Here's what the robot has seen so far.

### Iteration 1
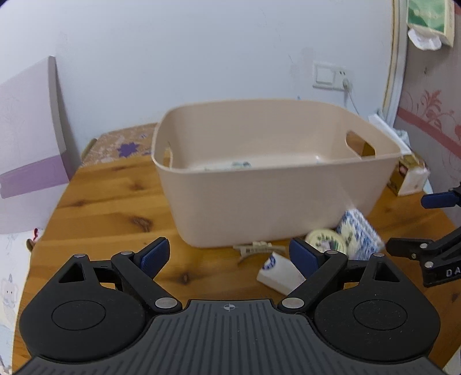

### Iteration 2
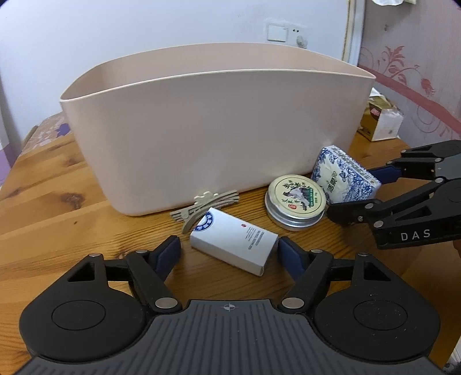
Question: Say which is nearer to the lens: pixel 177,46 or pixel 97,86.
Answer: Should be pixel 97,86.

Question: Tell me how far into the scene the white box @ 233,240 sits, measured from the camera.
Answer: Maybe 6.0 inches.

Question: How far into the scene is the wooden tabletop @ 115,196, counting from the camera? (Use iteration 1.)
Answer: That's 13.0 inches.

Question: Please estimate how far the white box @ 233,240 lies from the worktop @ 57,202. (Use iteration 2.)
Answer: approx 8.4 inches

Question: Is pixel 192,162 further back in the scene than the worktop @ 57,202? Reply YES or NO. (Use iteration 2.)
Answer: NO

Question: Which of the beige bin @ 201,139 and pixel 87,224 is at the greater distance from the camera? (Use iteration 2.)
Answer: Pixel 87,224 is more distant.

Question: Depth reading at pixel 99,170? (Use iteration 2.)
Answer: Close to 5.3 inches.

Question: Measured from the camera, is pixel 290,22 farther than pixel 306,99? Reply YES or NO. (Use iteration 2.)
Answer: YES

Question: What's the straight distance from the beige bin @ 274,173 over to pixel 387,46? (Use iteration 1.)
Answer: About 35.4 inches.

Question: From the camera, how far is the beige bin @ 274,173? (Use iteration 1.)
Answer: The beige bin @ 274,173 sits about 6.7 inches away.

